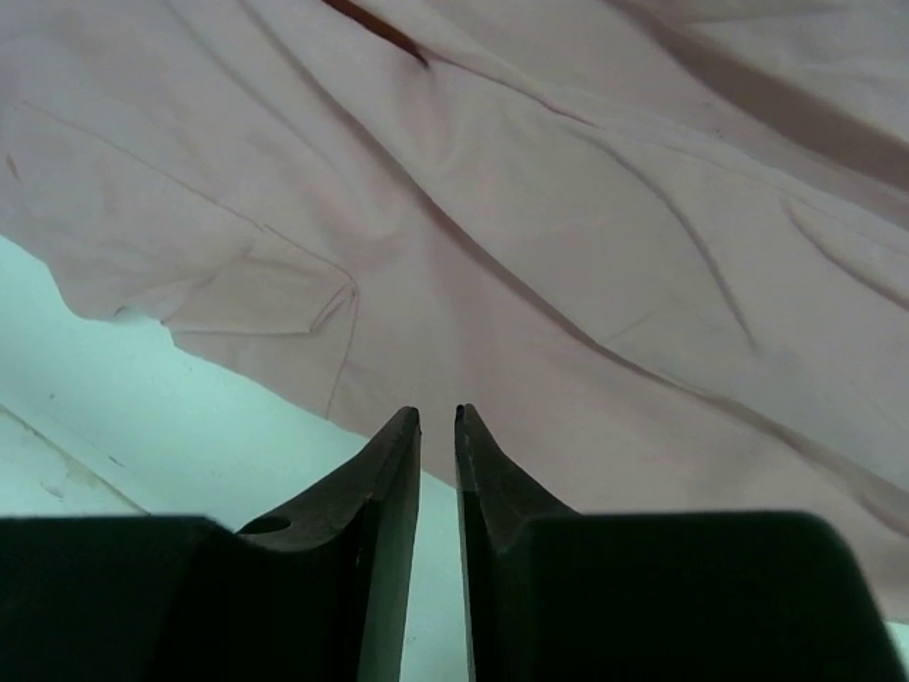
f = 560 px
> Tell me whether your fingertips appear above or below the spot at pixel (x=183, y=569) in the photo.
above
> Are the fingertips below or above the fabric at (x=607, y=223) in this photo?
below
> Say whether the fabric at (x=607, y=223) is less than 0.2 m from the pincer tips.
yes
